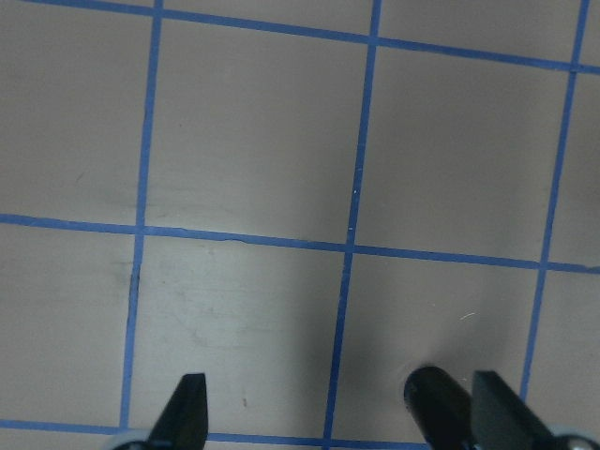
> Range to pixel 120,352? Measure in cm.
About 49.8 cm.
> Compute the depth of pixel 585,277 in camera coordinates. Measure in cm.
About 53.4 cm.
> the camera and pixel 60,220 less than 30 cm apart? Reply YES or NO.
NO.
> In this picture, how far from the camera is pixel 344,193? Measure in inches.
About 19.8 in.
